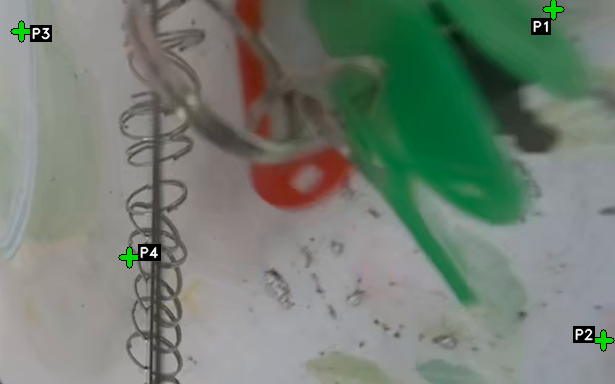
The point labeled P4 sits 27.4 cm from the camera.
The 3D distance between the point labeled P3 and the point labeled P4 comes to 13.2 cm.
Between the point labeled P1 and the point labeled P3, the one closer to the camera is the point labeled P1.
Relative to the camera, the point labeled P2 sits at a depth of 17.8 cm.
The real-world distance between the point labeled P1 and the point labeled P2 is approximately 8.9 cm.
